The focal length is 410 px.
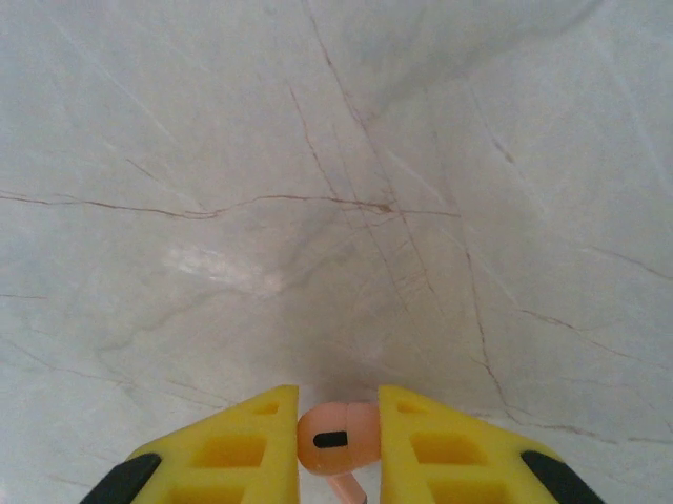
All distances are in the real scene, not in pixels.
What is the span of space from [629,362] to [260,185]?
3.31 inches

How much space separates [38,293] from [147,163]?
0.052m

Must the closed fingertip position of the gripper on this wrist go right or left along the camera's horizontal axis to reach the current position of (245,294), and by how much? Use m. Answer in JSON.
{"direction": "left", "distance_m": 0.021}

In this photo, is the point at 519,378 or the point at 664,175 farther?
the point at 519,378

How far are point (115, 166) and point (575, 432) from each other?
118 millimetres

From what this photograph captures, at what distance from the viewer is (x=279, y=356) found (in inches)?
3.94

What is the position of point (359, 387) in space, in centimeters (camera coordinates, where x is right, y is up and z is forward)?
(0.7, -3.2, 9.9)

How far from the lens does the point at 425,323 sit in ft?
0.293

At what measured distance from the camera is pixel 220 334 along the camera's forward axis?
0.101 metres

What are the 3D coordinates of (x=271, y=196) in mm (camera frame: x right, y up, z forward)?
(-12, 12, 84)

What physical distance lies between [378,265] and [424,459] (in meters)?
0.037

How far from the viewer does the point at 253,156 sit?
3.23 inches

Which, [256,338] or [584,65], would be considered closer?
[584,65]

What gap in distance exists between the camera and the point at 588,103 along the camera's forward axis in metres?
0.068

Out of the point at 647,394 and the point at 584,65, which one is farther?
the point at 647,394

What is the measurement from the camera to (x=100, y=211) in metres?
0.093

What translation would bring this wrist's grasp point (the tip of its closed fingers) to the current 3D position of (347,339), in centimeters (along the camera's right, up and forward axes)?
(0.2, 1.5, 0.2)

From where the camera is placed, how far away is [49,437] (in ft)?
0.426

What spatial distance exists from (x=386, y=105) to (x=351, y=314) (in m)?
0.044

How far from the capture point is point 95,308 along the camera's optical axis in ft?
0.345

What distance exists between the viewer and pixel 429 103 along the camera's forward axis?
0.072 metres

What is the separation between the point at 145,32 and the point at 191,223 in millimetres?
38

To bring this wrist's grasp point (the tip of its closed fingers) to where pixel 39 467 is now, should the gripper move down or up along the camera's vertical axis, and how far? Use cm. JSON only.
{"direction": "down", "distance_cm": 3.7}

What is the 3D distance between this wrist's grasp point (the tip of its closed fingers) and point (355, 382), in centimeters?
0.9

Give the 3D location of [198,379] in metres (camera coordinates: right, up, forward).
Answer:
(-0.035, -0.033, 0.108)
